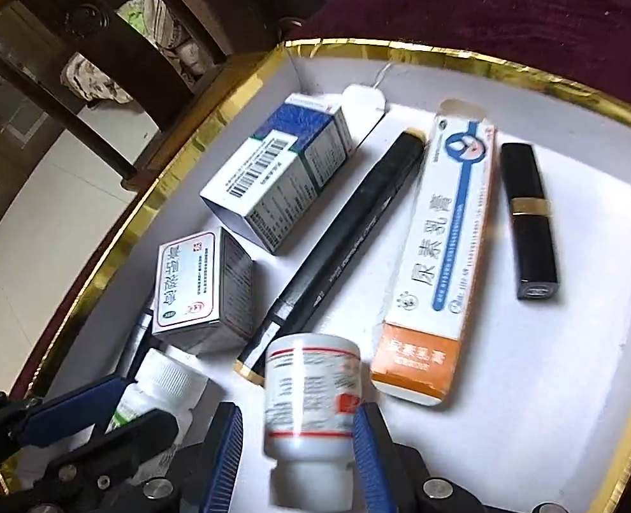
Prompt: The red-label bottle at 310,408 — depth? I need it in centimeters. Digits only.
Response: 12.0

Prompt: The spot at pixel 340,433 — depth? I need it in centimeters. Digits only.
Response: 11.8

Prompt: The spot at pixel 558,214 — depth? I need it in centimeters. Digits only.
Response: 15.9

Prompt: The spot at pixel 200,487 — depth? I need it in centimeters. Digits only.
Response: 7.1

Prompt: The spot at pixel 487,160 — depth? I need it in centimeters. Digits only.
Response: 16.1

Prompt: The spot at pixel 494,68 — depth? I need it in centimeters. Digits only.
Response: 16.7

